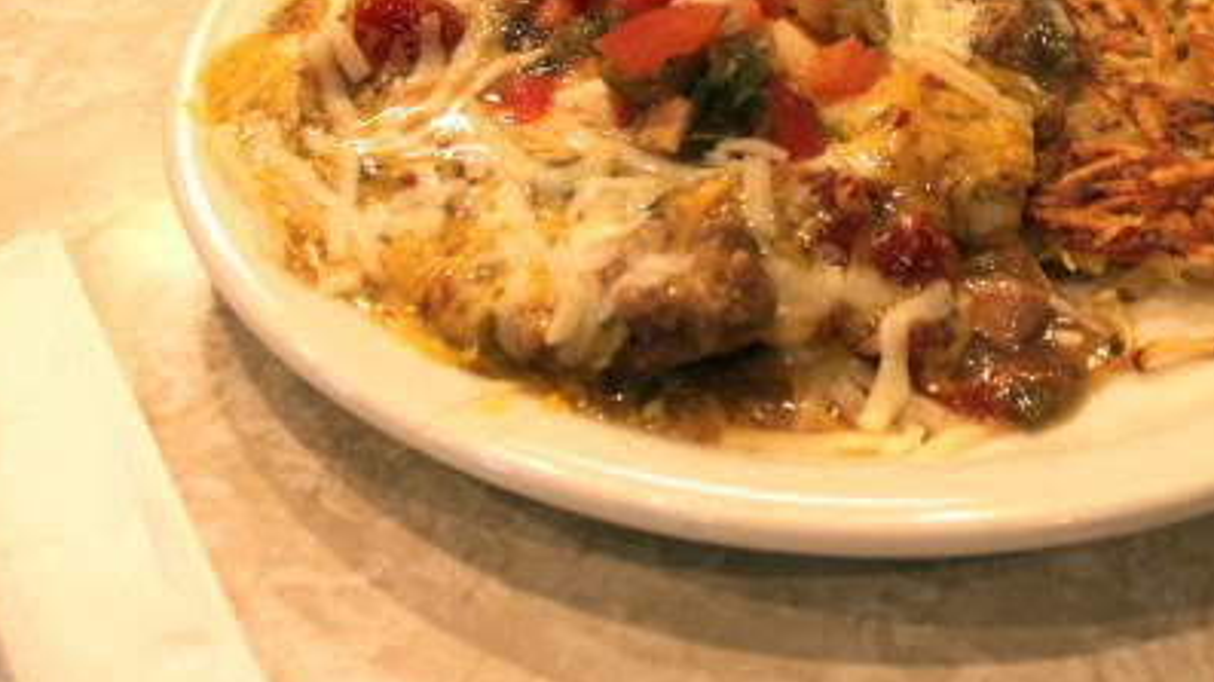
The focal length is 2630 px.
If I'm looking through this camera, how far away is the tomato chunk at pixel column 658, row 38 in cm? Use a full sentence. In camera coordinates, the tomato chunk at pixel column 658, row 38 has a depth of 52.0 centimetres.
depth check: the spot at column 1120, row 212 vs the white plate at pixel column 1001, row 481, which is farther
Use a full sentence. Comparing how far the spot at column 1120, row 212 and the white plate at pixel column 1001, row 481 are from the camera, the farther is the spot at column 1120, row 212.
Depth reading at the food on plate at pixel column 827, row 126 in cm? Use a full sentence. From the viewpoint of this photo, the food on plate at pixel column 827, row 126 is 51.9 centimetres away.
What's the camera depth reading for the spot at column 197, row 438 in cm? Use a full sentence. In this image, the depth of the spot at column 197, row 438 is roughly 50.9 centimetres.
